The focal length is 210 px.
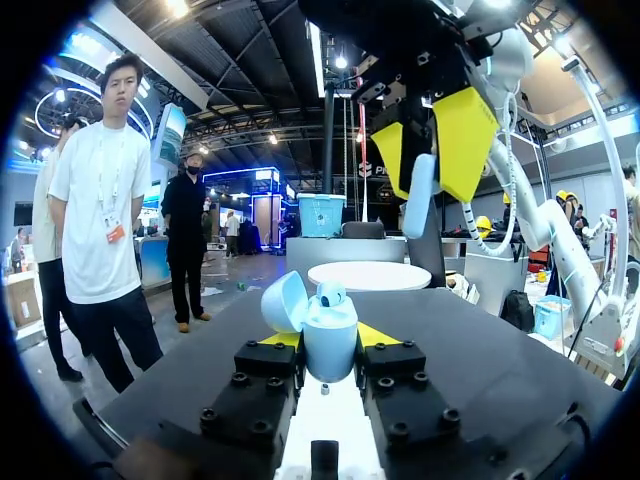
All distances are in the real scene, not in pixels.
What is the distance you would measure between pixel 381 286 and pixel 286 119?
577.8 cm

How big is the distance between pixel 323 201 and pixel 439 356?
1346mm

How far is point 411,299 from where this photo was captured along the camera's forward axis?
1.843 ft

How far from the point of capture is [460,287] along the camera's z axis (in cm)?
124.5

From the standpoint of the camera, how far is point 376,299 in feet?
1.908

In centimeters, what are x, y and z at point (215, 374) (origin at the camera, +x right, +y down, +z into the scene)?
(-15.7, 17.8, 21.8)

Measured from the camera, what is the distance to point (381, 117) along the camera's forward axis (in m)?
0.095

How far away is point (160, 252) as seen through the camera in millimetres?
2244

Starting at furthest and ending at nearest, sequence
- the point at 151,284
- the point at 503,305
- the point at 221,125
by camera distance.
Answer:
the point at 221,125, the point at 151,284, the point at 503,305

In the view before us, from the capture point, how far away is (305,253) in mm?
1415

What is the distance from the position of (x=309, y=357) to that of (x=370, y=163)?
6549 mm

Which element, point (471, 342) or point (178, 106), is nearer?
point (471, 342)

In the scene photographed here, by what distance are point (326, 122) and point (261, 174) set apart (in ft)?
12.544

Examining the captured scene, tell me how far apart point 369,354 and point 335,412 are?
160 millimetres

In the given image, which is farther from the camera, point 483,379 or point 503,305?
point 503,305

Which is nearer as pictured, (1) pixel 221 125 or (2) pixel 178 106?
(2) pixel 178 106

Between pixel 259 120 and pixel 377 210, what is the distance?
4.256 meters

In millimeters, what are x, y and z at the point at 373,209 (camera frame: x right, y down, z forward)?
(1243, -1001, 5837)

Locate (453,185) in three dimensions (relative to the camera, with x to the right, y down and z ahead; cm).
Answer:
(4.4, -2.1, 6.4)

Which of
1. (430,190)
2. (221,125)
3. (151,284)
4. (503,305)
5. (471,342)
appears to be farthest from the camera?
(221,125)

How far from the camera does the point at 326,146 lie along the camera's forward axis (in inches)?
110.13

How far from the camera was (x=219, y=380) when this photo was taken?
0.678ft

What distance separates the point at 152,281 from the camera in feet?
6.771
